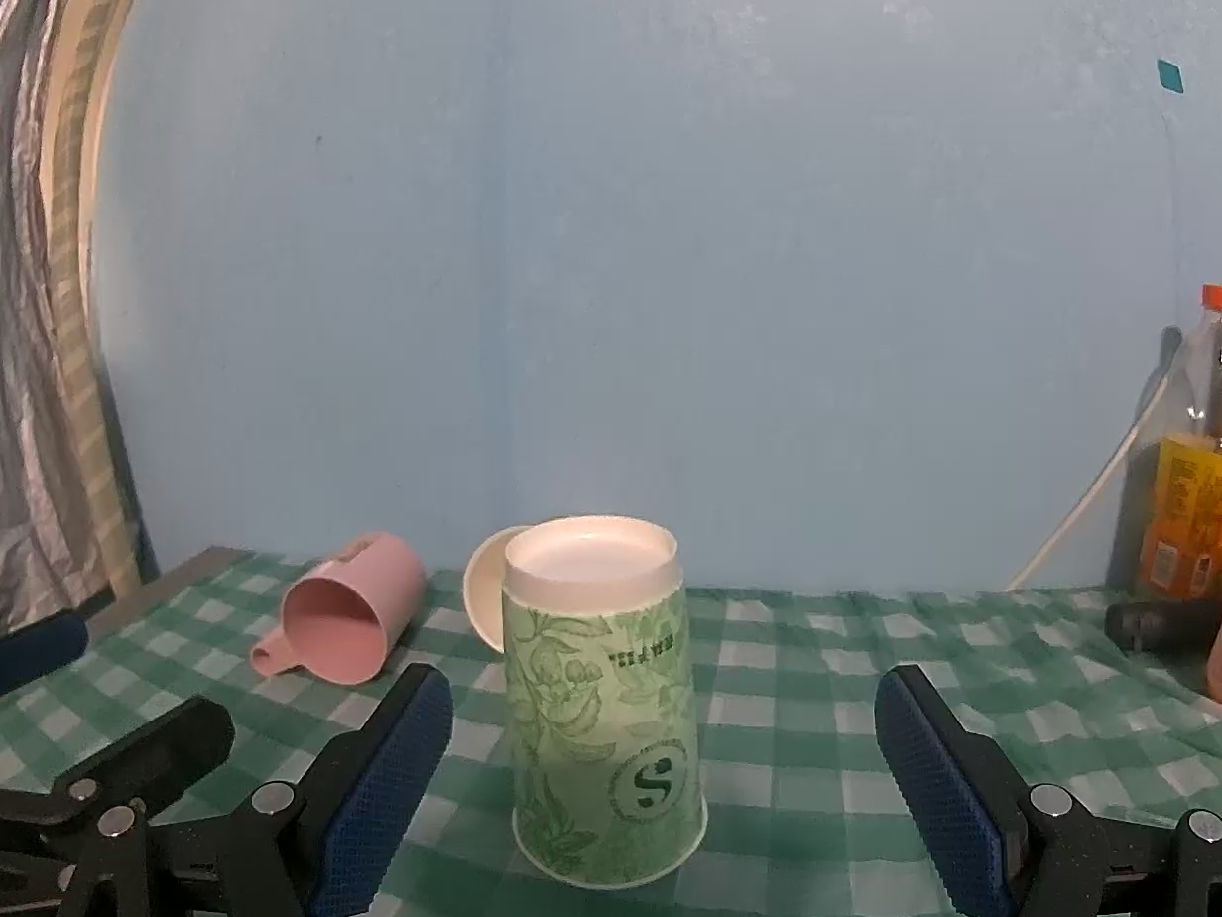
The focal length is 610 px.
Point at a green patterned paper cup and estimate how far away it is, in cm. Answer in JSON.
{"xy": [588, 627], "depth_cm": 18.0}
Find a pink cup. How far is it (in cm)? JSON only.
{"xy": [345, 613], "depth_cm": 38.5}
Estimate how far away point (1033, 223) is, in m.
0.364
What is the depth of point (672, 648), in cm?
19.6
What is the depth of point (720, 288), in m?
0.410
